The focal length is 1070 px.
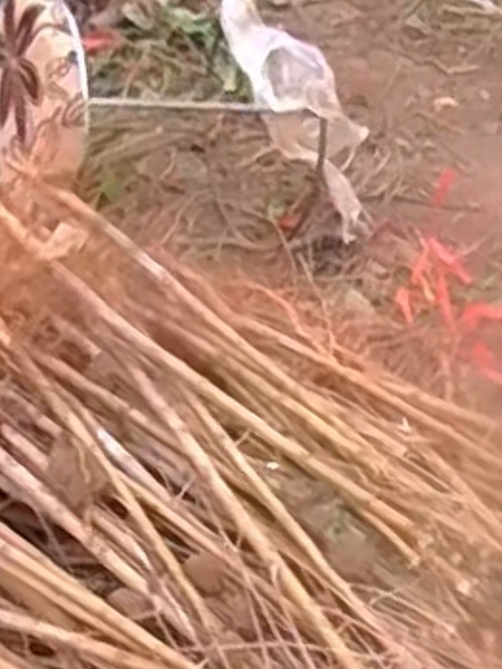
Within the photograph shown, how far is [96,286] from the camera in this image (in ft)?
3.518

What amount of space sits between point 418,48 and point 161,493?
1.223 meters

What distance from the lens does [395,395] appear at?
106.3cm

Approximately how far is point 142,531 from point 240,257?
595 mm

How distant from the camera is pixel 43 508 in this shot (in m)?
0.904

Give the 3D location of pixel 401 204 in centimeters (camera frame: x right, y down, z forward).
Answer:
(21.9, -18.8, 156.1)

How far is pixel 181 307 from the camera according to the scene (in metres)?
1.144

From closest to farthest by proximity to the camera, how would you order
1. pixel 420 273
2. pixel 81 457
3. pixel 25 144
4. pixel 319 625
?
1. pixel 319 625
2. pixel 81 457
3. pixel 25 144
4. pixel 420 273

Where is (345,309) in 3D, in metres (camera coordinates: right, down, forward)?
(0.121, -0.031, 1.371)

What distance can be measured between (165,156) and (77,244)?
620 mm

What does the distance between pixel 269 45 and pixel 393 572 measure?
73.1cm

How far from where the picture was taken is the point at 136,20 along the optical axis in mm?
1911

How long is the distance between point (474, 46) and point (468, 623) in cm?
130.2

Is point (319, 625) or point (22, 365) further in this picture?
point (22, 365)

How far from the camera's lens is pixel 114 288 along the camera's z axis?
108.7 cm

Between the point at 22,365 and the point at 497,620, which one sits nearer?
the point at 497,620

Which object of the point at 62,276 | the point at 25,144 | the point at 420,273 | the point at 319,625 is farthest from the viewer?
the point at 420,273

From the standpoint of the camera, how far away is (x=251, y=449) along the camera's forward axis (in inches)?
38.90

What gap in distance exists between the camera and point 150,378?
1002 millimetres

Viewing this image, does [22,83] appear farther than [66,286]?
Yes

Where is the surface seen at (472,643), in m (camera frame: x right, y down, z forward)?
(0.185, 0.260, 0.876)

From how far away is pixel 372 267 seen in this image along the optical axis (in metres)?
1.435

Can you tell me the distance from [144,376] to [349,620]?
303 mm
